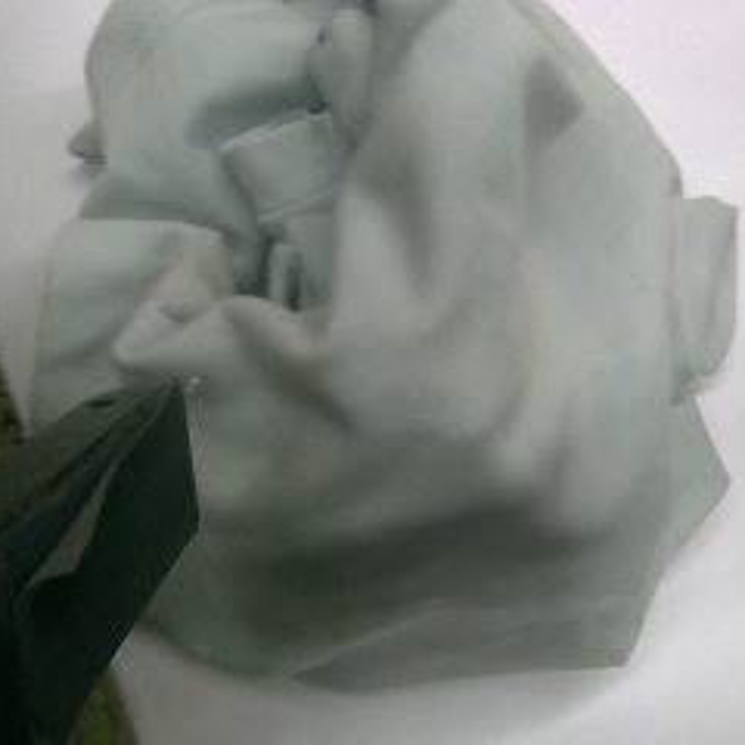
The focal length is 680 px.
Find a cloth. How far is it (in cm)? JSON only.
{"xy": [408, 358], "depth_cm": 9.4}
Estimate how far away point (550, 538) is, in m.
0.12
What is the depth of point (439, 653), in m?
0.17
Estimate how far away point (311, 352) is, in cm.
9.6
